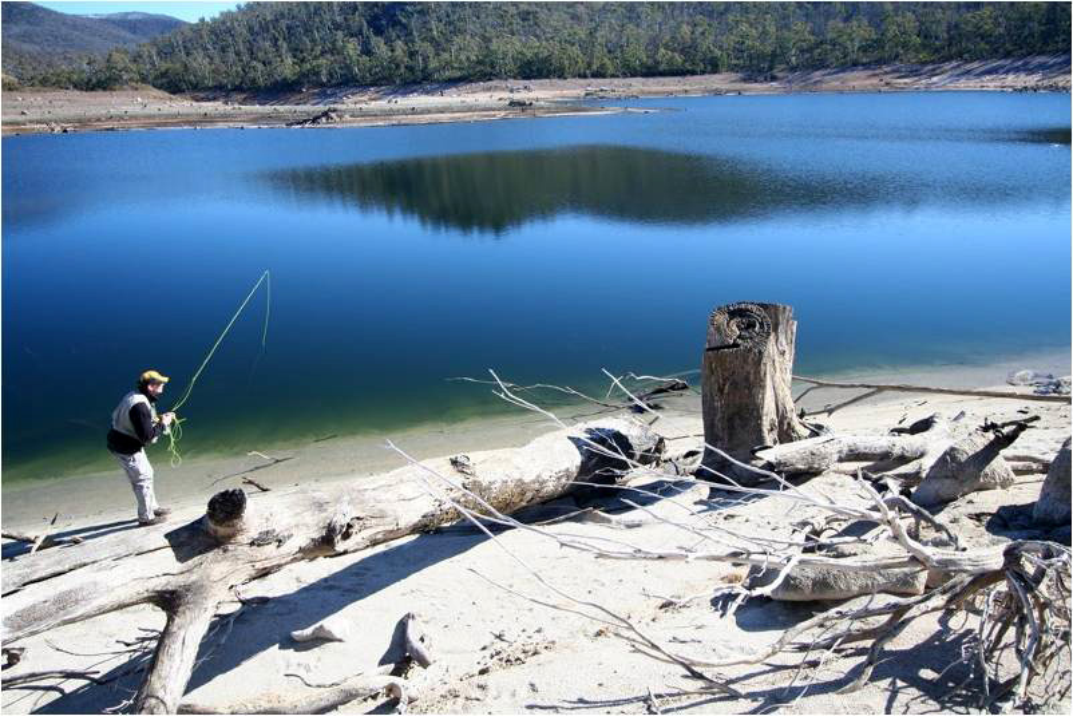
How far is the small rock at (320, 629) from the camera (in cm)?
427.0
